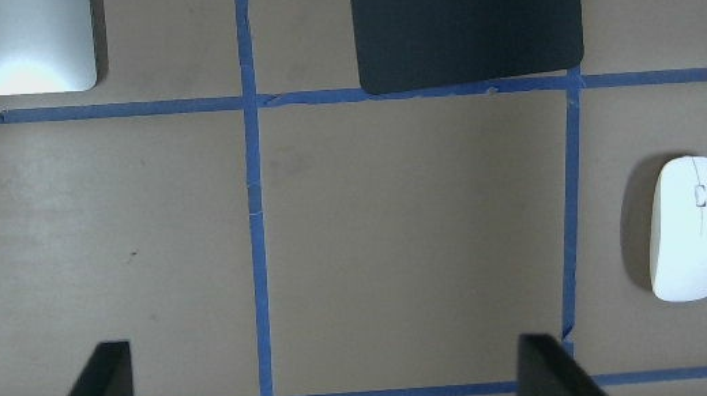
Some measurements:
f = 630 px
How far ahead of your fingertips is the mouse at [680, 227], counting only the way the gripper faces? 30.5 centimetres or so.
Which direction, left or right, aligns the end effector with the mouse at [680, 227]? It's right for the mouse at [680, 227].
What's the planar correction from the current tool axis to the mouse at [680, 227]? The gripper should go 28.8 centimetres to the right and 5.3 centimetres down.
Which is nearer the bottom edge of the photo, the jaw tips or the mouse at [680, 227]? The jaw tips are nearer the bottom of the photo than the mouse at [680, 227].
